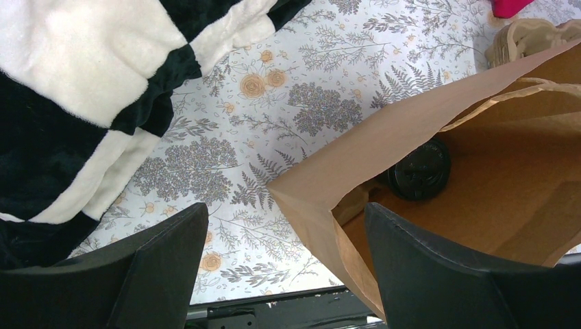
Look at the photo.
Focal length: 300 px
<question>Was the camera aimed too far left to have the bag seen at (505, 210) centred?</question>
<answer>Yes</answer>
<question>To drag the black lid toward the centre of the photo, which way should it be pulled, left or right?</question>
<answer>Left</answer>
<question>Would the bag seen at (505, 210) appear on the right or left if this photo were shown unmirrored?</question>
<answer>Right</answer>
